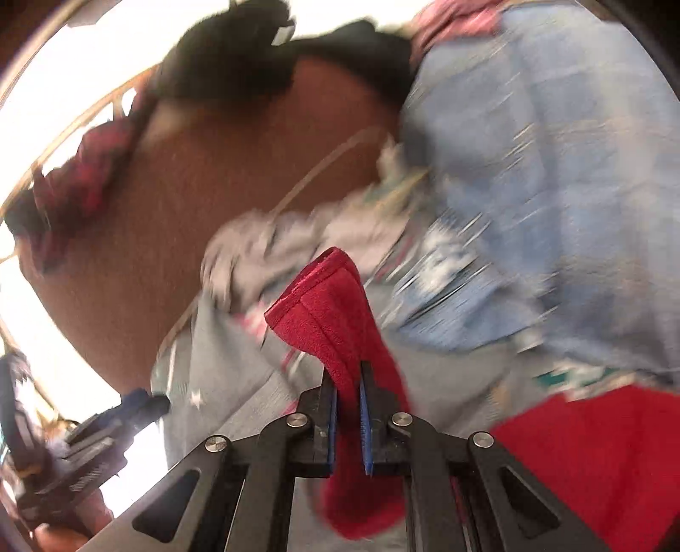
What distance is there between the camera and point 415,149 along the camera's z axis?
30.7 cm

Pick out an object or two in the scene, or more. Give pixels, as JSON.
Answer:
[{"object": "red fleece cloth", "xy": [327, 309]}, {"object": "red plaid cloth", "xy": [80, 169]}]

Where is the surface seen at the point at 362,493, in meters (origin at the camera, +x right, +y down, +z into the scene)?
(0.010, 0.094, 0.101)

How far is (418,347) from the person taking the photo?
24.8 cm

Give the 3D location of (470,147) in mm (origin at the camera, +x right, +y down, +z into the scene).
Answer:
(151, -179, 242)

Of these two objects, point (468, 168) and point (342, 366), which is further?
point (468, 168)

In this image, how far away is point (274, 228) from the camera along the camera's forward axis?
13.92 inches

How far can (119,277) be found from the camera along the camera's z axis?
311mm

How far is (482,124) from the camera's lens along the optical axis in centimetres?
21.1

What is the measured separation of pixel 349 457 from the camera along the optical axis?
0.100 metres

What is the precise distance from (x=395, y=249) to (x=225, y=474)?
28.1 centimetres

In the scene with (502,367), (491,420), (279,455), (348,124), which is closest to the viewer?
(279,455)

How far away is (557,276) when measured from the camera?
8.32 inches

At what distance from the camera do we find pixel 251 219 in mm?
398

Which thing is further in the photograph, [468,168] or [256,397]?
[468,168]

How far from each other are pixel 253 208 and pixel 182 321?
0.225 meters

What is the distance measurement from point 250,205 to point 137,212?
19.6 centimetres

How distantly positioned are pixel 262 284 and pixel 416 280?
0.182 metres
